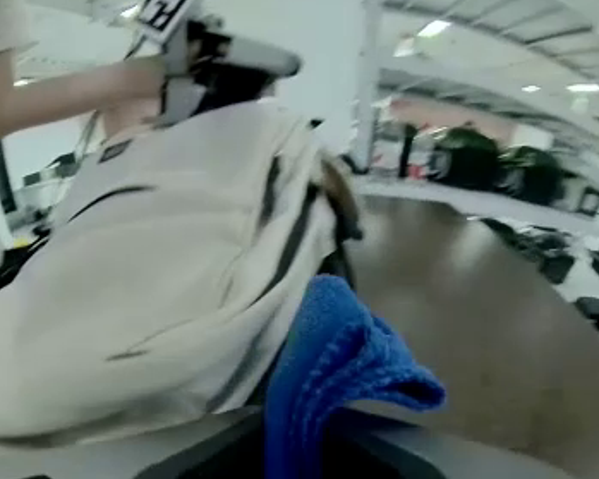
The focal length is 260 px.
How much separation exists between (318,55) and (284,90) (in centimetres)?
13.2

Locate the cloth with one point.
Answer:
(330, 376)

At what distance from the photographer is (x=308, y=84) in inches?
26.70

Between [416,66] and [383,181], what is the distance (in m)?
0.393

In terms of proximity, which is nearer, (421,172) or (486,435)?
(486,435)

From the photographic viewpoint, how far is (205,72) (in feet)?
0.881

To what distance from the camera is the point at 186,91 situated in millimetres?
259

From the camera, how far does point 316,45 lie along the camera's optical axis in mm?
633

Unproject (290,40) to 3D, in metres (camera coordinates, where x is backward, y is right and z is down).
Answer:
(-0.629, -0.021, -0.543)

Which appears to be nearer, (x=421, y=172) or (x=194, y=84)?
(x=194, y=84)

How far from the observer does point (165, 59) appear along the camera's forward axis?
227mm

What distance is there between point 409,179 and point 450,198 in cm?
17.2

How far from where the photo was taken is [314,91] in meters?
0.685

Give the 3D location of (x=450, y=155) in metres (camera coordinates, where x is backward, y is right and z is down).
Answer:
(-0.987, 0.623, -0.364)

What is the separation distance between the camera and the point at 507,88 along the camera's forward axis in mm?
690

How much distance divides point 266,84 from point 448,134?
100.0 centimetres

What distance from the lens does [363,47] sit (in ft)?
2.063

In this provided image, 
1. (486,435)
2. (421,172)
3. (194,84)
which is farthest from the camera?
(421,172)
